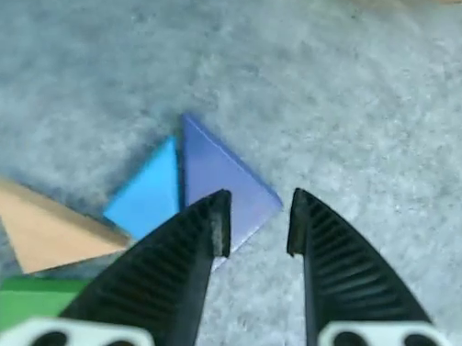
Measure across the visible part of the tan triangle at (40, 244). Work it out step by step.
Real size ≈ 2.4 cm
Edges: (28, 271), (60, 204)
Apparent size = √((60 − 28)² + (271 − 204)²) = 74 px
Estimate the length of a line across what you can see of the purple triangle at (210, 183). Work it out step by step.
Real size ≈ 2.3 cm
Edges: (190, 204), (237, 156)
Apparent size = √((237 − 190)² + (204 − 156)²) = 67 px
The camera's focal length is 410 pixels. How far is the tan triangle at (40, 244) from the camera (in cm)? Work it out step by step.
Depth = focal length × real size / apparent size = 410 × 2.4 / 74 = 13.3 cm
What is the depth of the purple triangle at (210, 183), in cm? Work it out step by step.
Depth = focal length × real size / apparent size = 410 × 2.3 / 67 = 14.1 cm
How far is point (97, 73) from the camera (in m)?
0.135
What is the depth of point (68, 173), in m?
0.141
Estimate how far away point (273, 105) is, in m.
0.147
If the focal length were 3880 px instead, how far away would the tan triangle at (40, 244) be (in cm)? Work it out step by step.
Depth = focal length × real size / apparent size = 3880 × 2.4 / 74 = 125.8 cm
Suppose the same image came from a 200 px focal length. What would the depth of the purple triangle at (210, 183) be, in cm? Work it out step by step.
Depth = focal length × real size / apparent size = 200 × 2.3 / 67 = 6.9 cm
